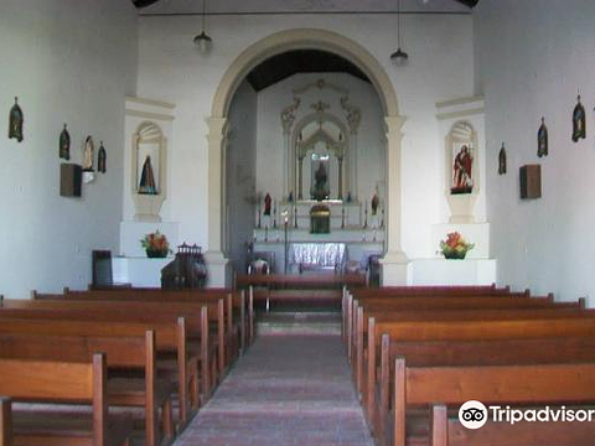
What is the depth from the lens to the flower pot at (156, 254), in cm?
920.3
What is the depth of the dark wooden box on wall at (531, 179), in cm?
681.6
